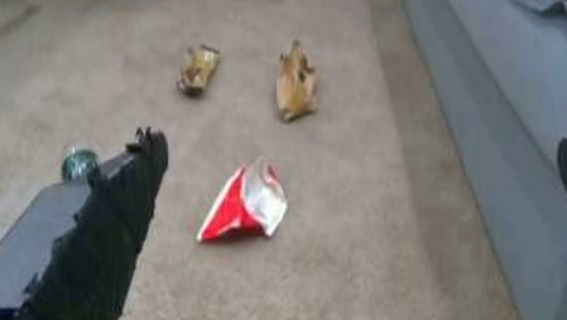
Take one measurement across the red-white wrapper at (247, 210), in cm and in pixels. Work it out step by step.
Physical size: about 9.7 cm
Opposite edges: (220, 193), (275, 228)
Size in pixels = sqrt((275 - 220)^2 + (228 - 193)^2) = 65 px
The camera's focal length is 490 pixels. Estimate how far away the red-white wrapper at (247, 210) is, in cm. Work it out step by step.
Distance = focal length * physical size / size in pixels = 490 * 9.7 / 65 = 73.1 cm
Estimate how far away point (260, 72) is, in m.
1.157
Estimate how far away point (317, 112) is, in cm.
102.9
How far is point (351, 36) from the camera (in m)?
1.380
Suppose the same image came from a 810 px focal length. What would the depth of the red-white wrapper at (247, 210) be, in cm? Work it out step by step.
Distance = focal length * physical size / size in pixels = 810 * 9.7 / 65 = 120.9 cm
